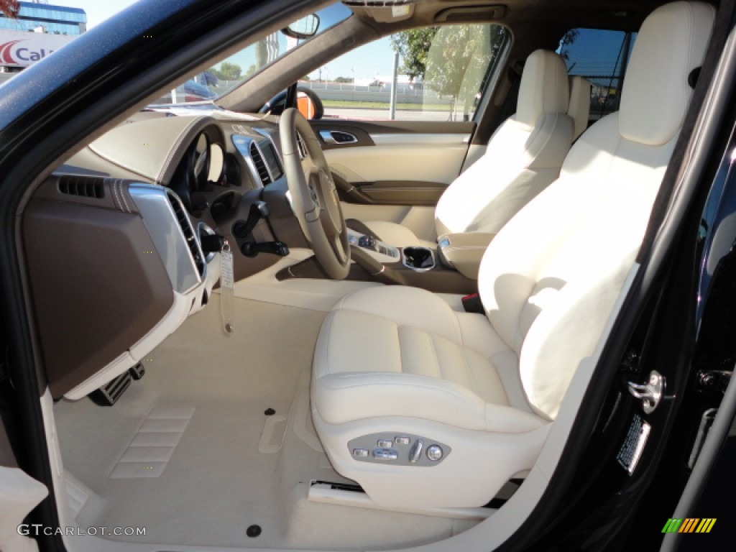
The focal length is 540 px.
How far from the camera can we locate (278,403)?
1657 millimetres

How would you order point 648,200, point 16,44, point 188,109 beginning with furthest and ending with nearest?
point 16,44, point 188,109, point 648,200

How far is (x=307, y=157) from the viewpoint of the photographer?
1588mm

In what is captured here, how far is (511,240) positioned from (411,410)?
2.07ft

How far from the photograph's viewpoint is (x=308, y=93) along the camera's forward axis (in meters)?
2.77

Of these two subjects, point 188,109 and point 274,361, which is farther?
point 188,109

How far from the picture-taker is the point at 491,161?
236 centimetres

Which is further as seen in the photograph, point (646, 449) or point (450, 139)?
point (450, 139)

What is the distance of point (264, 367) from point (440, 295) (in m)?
0.66

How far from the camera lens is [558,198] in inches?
56.3

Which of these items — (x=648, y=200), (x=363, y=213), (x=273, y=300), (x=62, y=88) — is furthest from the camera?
(x=363, y=213)

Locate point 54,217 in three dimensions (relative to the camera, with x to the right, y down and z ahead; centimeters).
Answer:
(-53, -10, 90)

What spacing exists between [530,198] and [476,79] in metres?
1.20

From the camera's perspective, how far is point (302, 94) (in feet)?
8.98

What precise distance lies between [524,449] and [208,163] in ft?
3.97

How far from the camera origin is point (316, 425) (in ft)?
3.77

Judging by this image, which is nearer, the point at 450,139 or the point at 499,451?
the point at 499,451

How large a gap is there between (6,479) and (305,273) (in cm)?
112

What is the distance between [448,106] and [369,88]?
33.3 inches

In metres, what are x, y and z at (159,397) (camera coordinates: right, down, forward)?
(-0.64, 0.37, 1.65)

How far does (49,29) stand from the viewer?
213 inches

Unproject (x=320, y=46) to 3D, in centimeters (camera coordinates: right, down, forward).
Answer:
(-19, -93, 218)

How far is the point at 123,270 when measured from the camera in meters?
0.97
